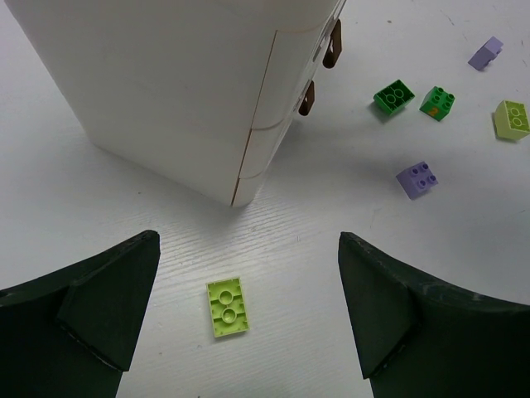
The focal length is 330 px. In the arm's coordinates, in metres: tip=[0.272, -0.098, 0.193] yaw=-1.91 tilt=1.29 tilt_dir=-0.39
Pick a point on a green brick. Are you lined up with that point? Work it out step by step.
Green brick: at (225, 293)
Where the gripper would land if lowered vertically: (220, 288)
Error right in the image ~ 0.004 m
Error up in the image ~ -0.004 m
Image right, in the arm's axes = (cos(yaw), sin(yaw)) = (cos(-1.91), sin(-1.91)) = (-0.333, -0.943)
Image up, in the arm's axes = (-sin(yaw), cos(yaw)) = (0.943, -0.333)
Move = error right * image right + error up * image up = 0.004 * (-0.333, -0.943) + (-0.004) * (0.943, -0.333) = (-0.005, -0.002) m
New position = tip + move = (0.272, -0.098) + (-0.005, -0.002) = (0.267, -0.100) m
Length of the move = sqrt((-0.005)**2 + (-0.002)**2) = 0.005 m
Lined up (within 0.02 m)? 0.005 < 0.02, so yes
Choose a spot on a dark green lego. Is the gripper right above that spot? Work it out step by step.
Dark green lego: at (439, 101)
Where the gripper would land if lowered vertically: (220, 288)
Error right in the image ~ 0.271 m
Error up in the image ~ 0.246 m
Image right, in the arm's axes = (cos(yaw), sin(yaw)) = (cos(-1.91), sin(-1.91)) = (-0.333, -0.943)
Image up, in the arm's axes = (-sin(yaw), cos(yaw)) = (0.943, -0.333)
Move = error right * image right + error up * image up = 0.271 * (-0.333, -0.943) + 0.246 * (0.943, -0.333) = (0.142, -0.337) m
New position = tip + move = (0.272, -0.098) + (0.142, -0.337) = (0.414, -0.435) m
Length of the move = sqrt(0.142**2 + (-0.337)**2) = 0.366 m
Lined up (within 0.02 m)? 0.366 >= 0.02, so no
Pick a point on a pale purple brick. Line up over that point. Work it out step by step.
Pale purple brick: at (416, 178)
Where the gripper would land if lowered vertically: (220, 288)
Error right in the image ~ 0.219 m
Error up in the image ~ 0.130 m
Image right, in the arm's axes = (cos(yaw), sin(yaw)) = (cos(-1.91), sin(-1.91)) = (-0.333, -0.943)
Image up, in the arm's axes = (-sin(yaw), cos(yaw)) = (0.943, -0.333)
Move = error right * image right + error up * image up = 0.219 * (-0.333, -0.943) + 0.130 * (0.943, -0.333) = (0.050, -0.250) m
New position = tip + move = (0.272, -0.098) + (0.050, -0.250) = (0.322, -0.348) m
Length of the move = sqrt(0.050**2 + (-0.250)**2) = 0.255 m
Lined up to begin with (within 0.02 m)? 0.255 >= 0.02, so no
